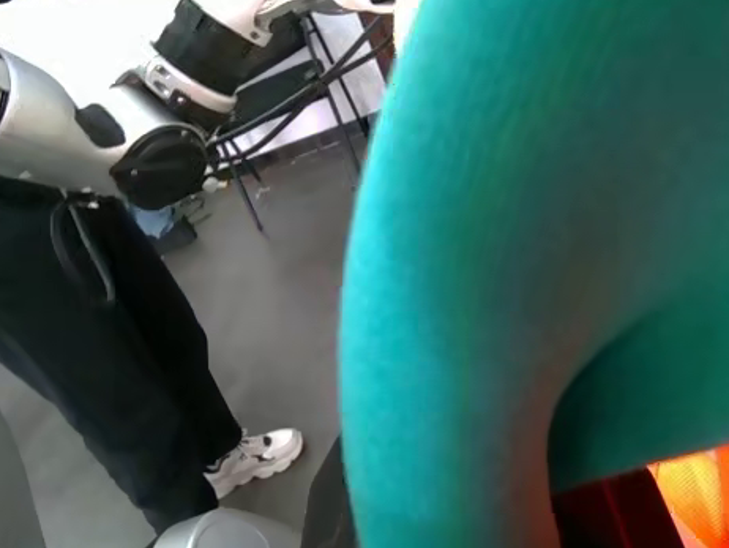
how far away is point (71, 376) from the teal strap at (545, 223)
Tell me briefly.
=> Around 95 centimeters, point to point.
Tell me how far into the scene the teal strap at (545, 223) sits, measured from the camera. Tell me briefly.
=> About 4 centimeters.
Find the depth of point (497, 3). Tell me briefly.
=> The depth is 4 centimeters.
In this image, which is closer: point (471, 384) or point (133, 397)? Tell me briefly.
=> Point (471, 384), I think.
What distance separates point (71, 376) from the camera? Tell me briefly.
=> Estimated at 89 centimeters.
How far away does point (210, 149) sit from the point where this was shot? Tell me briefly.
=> About 39 centimeters from the camera.
